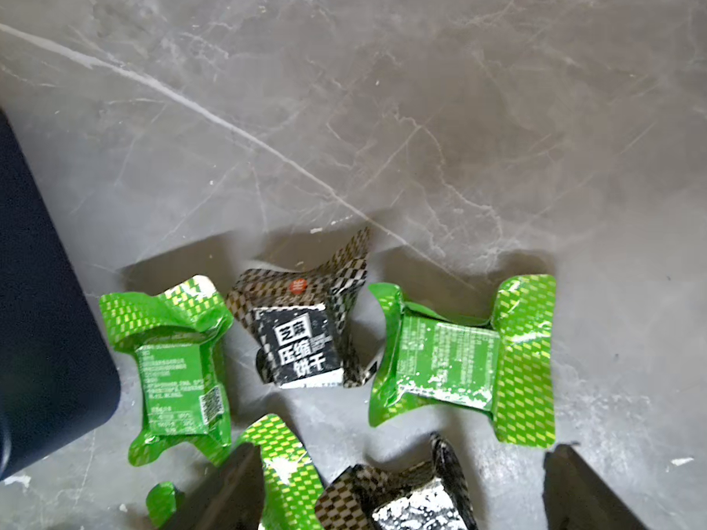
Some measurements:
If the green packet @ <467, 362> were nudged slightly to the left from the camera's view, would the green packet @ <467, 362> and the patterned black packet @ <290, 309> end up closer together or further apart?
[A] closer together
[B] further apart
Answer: [A] closer together
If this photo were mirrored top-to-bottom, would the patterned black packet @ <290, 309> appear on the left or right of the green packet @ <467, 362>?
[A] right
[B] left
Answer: [B] left
